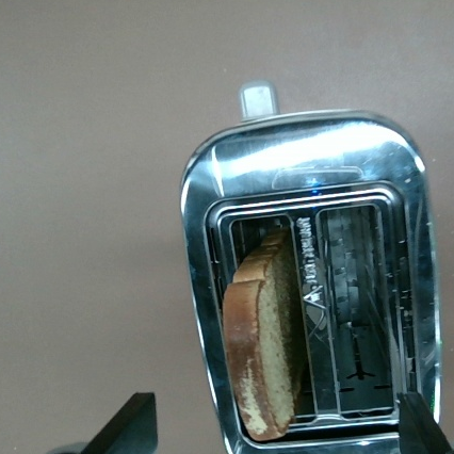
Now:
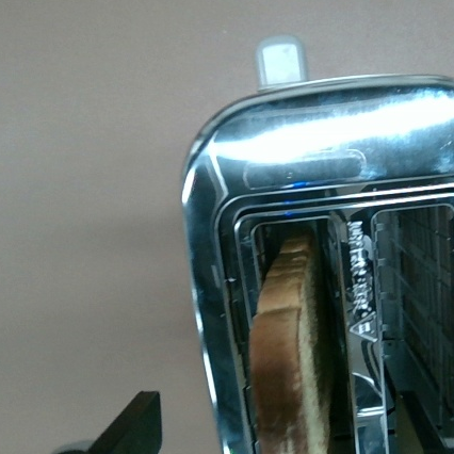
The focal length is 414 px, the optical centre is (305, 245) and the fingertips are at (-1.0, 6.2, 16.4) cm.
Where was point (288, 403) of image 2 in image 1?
[248, 342]
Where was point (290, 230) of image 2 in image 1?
[269, 229]
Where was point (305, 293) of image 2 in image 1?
[273, 273]
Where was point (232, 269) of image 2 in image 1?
[217, 254]
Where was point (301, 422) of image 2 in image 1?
[257, 356]
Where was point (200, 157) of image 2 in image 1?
[194, 170]
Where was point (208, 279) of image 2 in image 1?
[199, 261]
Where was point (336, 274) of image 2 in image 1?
[294, 258]
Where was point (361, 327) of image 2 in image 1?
[312, 297]
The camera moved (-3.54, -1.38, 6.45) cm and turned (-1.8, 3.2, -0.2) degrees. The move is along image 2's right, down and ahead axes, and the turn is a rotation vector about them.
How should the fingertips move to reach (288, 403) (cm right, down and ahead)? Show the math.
Match in image 1: (248, 342)
Lens distortion: small
With the camera's turn undone = (248, 342) rotated by (1.8, -3.2, 0.2) degrees = (224, 329)
Disparity in y = 329 − 403 = -74 px
Pixels from centre = 329 − 245 = 84 px
Depth = (focal length × move down − pixels from centre × move ahead) / disparity = (414 × (-1.38) − 84 × 6.45) / (-74) = (-571.32 − 541.8) / (-74) = -1113.12 / (-74) = 15.0 cm
Right of the camera = (x − centre x) × depth / focal length = (288 − 305) × 15.0 / 414 = -0.6 cm
Down from the camera = (y − centre y) × depth / focal length = (403 − 245) × 15.0 / 414 = 5.7 cm
Offset = (right, down, depth) − fingertips = (-0.6, 5.7, 15.0) − (-1.0, 6.2, 16.4) = (0.4, -0.5, -1.4) cm
Between the fingers? yes
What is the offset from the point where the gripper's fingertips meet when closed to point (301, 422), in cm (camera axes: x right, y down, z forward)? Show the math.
Match in image 1: (257, 356)
Lens distortion: small
With the camera's turn undone = (257, 356) rotated by (1.8, -3.2, 0.2) degrees = (233, 343)
Disparity in y = 343 − 422 = -79 px
Pixels from centre = 343 − 245 = 98 px
Depth = (focal length × move down − pixels from centre × move ahead) / disparity = (414 × (-1.38) − 98 × 6.45) / (-79) = (-571.32 − 632.1) / (-79) = -1203.42 / (-79) = 15.2 cm
Right of the camera = (x − centre x) × depth / focal length = (301 − 305) × 15.2 / 414 = -0.1 cm
Down from the camera = (y − centre y) × depth / focal length = (422 − 245) × 15.2 / 414 = 6.5 cm
Offset = (right, down, depth) − fingertips = (-0.1, 6.5, 15.2) − (-1.0, 6.2, 16.4) = (0.9, 0.3, -1.2) cm
Between the fingers? yes
